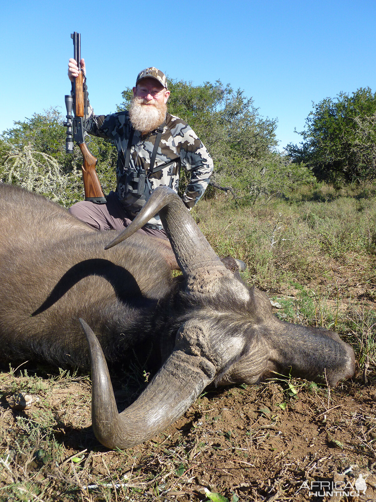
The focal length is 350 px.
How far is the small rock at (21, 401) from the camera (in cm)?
246.7
